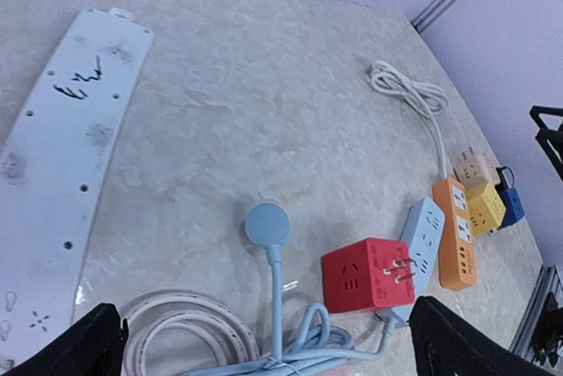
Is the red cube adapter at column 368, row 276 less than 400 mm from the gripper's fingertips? Yes
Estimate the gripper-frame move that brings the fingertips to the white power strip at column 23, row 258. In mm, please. Left by 149 mm, down by 49 mm, forward by 65 mm
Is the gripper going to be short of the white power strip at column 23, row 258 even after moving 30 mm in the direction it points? Yes
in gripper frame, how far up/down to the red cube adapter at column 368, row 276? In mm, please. Down by 119 mm
